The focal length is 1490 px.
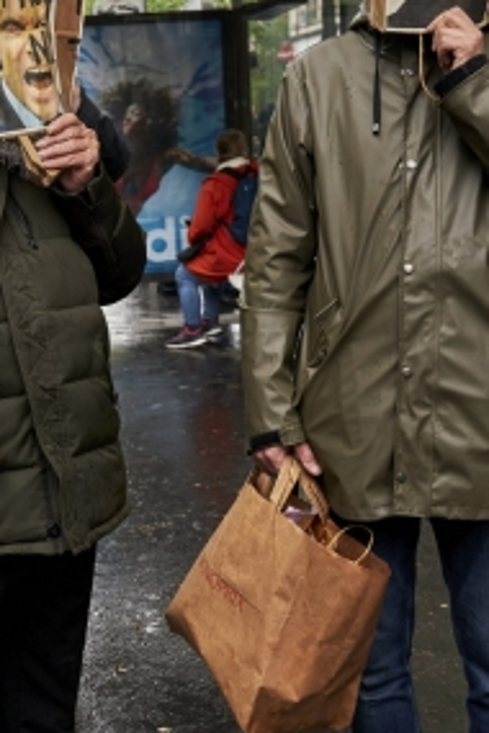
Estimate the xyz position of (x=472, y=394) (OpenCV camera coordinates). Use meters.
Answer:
(0.45, 0.06, 2.97)

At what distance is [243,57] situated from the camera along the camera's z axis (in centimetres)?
1323

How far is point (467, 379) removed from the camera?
117 inches

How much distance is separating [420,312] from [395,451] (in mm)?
281

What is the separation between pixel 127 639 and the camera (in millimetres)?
5134

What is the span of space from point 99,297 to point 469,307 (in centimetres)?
81

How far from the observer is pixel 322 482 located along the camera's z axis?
10.2ft

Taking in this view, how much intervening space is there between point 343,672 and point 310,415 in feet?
1.72

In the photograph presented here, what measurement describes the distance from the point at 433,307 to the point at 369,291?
130 mm

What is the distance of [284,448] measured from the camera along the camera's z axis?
3081mm

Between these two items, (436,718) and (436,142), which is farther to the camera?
(436,718)

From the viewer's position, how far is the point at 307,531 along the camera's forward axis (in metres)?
3.06

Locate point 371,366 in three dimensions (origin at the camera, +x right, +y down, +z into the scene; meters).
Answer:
(0.25, 0.00, 3.02)

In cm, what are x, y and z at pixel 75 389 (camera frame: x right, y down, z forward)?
(-35, 5, 305)

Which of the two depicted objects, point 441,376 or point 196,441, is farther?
point 196,441

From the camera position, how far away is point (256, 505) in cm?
301

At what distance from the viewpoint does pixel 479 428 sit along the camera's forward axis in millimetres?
2976

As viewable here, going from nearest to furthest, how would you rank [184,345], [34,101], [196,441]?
[34,101], [196,441], [184,345]

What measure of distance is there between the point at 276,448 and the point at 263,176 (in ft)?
1.84

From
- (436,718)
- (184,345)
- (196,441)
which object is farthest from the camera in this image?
(184,345)

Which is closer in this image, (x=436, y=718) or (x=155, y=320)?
(x=436, y=718)

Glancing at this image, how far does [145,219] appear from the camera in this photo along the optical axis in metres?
13.6

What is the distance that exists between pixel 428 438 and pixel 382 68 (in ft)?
2.44
